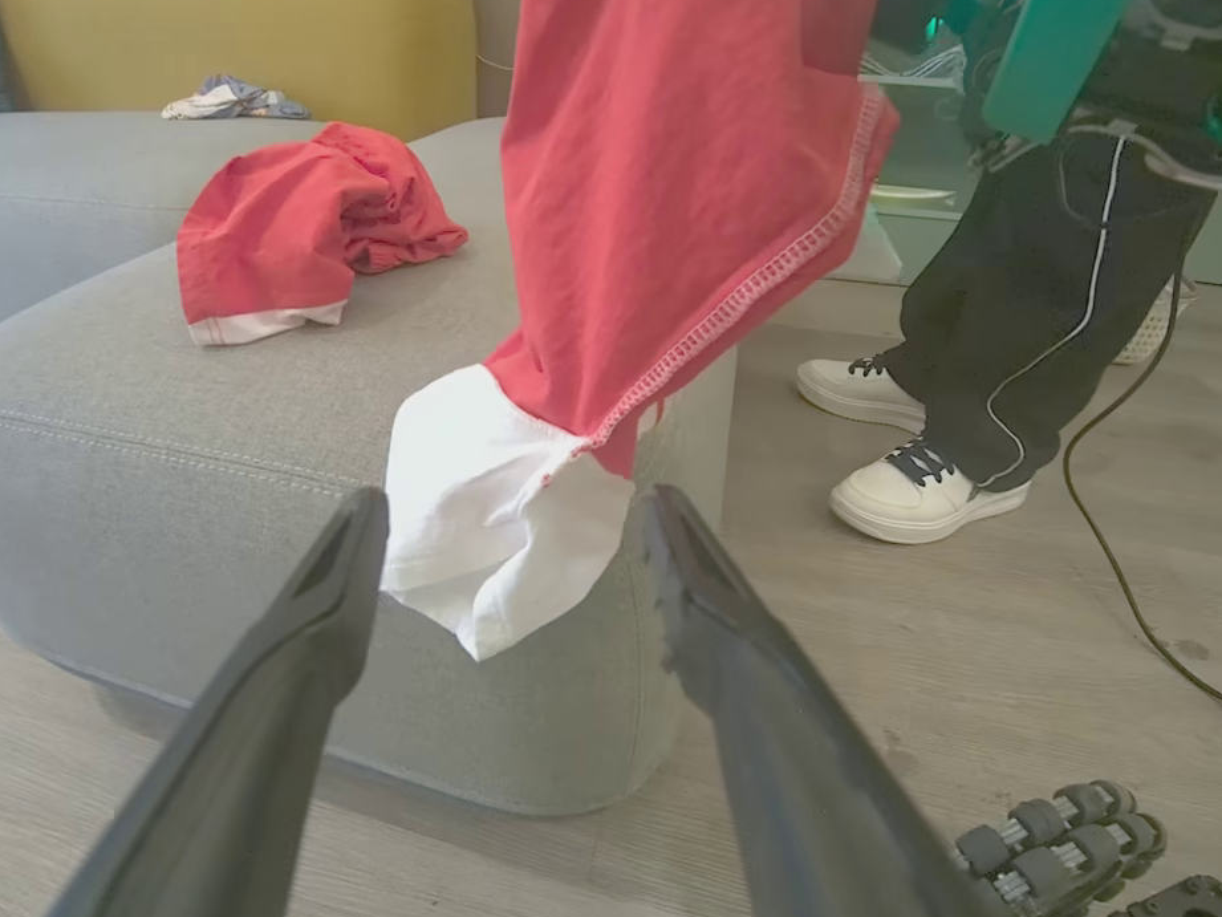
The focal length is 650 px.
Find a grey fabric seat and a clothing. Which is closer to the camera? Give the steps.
Grey fabric seat: pixel (141, 462), depth ≈ 36.9 cm
Clothing: pixel (1031, 296), depth ≈ 64.9 cm
Depths: 36.9 < 64.9
Closer: grey fabric seat
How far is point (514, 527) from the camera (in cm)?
23.2
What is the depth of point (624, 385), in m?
0.20
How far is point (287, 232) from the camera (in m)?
0.39
